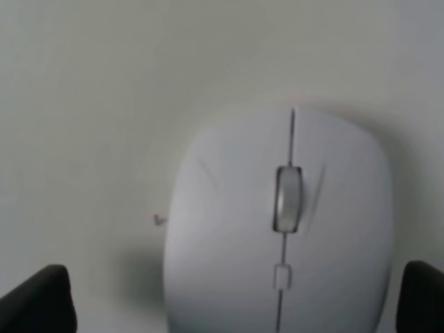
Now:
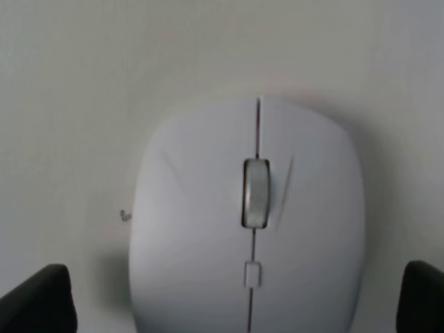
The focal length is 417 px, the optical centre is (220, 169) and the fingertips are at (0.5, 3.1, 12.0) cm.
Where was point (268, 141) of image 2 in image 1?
[302, 149]
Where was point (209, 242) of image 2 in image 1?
[241, 244]
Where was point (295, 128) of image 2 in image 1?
[327, 136]
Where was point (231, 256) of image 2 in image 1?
[263, 259]
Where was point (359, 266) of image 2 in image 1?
[387, 268]
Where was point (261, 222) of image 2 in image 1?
[292, 227]
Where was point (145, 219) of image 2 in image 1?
[179, 221]
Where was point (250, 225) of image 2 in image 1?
[281, 229]
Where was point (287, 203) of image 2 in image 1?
[318, 209]
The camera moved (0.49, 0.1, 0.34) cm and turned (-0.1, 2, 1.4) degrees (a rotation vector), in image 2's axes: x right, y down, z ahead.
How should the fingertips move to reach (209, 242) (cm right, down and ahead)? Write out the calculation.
In image 1: (241, 244)
Lens distortion: small
Corrected for the turn = (241, 244) rotated by (0.1, -2, -1.4) degrees = (228, 243)
Parallax in x = 228 - 209 = 19 px
Pixels from centre = 228 - 220 = 8 px
Depth = (focal length × move right - pixels from centre × move ahead) / parallax = (417 × 0.49 - 8 × 0.34) / 19 = (204.33 - 2.72) / 19 = 201.61 / 19 = 10.6 cm
Right of the camera = (x - centre x) × depth / focal length = (209 - 220) × 10.6 / 417 = -0.3 cm
Down from the camera = (y - centre y) × depth / focal length = (242 - 169) × 10.6 / 417 = 1.9 cm
Offset = (right, down, depth) - fingertips = (-0.3, 1.9, 10.6) - (0.5, 3.1, 12.0) = (-0.8, -1.2, -1.4) cm
If I closed now, would that point be between the fingertips? maybe
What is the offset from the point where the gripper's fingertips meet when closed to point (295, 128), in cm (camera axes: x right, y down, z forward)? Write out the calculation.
In image 1: (327, 136)
Lens distortion: small
Corrected for the turn = (327, 136) rotated by (0.1, -2, -1.4) degrees = (311, 133)
Parallax in x = 311 - 295 = 16 px
Pixels from centre = 311 - 220 = 91 px
Depth = (focal length × move right - pixels from centre × move ahead) / parallax = (417 × 0.49 - 91 × 0.34) / 16 = (204.33 - 30.94) / 16 = 173.39 / 16 = 10.8 cm
Right of the camera = (x - centre x) × depth / focal length = (295 - 220) × 10.8 / 417 = 1.9 cm
Down from the camera = (y - centre y) × depth / focal length = (128 - 169) × 10.8 / 417 = -1.1 cm
Offset = (right, down, depth) - fingertips = (1.9, -1.1, 10.8) - (0.5, 3.1, 12.0) = (1.4, -4.2, -1.2) cm
If I closed now, would that point be between the fingertips? no
